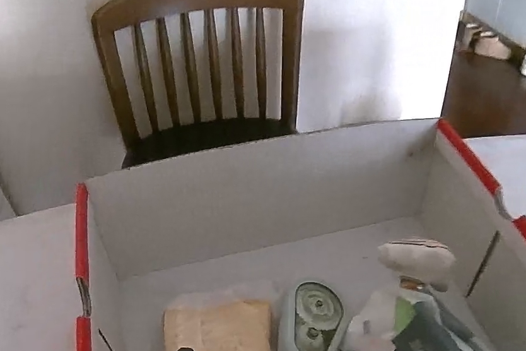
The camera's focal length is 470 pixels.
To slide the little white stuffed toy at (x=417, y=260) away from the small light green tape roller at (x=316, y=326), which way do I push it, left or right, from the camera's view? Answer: right
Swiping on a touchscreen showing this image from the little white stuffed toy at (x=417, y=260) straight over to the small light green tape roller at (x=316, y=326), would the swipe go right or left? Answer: left
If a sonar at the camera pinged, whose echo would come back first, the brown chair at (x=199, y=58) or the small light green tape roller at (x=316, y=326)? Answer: the small light green tape roller
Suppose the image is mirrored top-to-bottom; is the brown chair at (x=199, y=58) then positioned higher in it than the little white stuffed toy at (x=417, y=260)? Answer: no
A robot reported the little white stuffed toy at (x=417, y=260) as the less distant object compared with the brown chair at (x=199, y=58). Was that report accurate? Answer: yes
